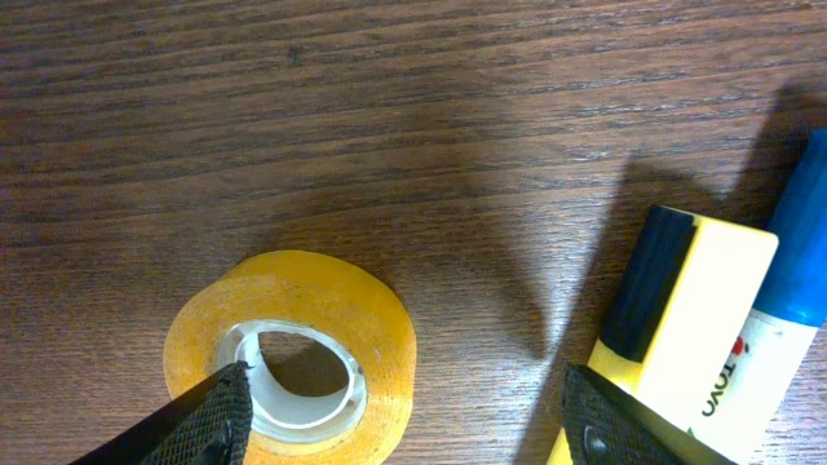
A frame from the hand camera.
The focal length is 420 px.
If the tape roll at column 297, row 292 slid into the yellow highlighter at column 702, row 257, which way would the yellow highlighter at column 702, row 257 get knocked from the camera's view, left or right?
Right
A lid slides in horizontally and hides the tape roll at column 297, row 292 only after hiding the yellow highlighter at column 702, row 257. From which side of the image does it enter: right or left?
Right
